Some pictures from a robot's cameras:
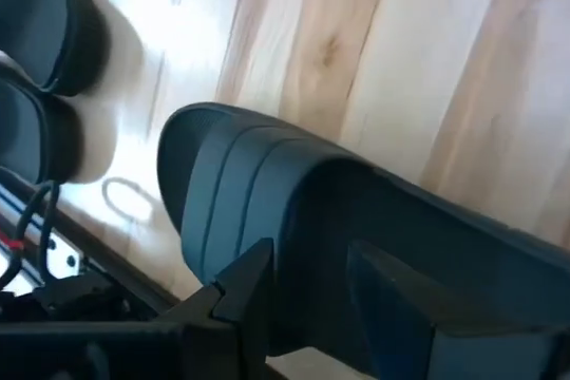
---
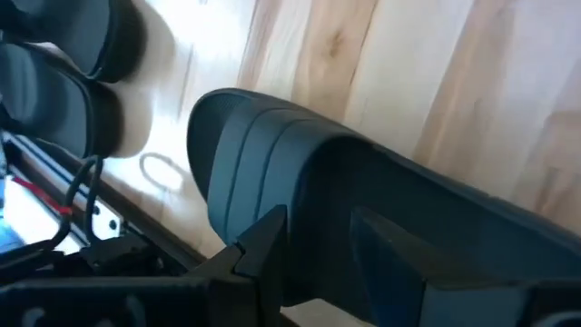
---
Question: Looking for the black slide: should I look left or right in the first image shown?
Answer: Left

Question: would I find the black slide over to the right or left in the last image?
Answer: Left

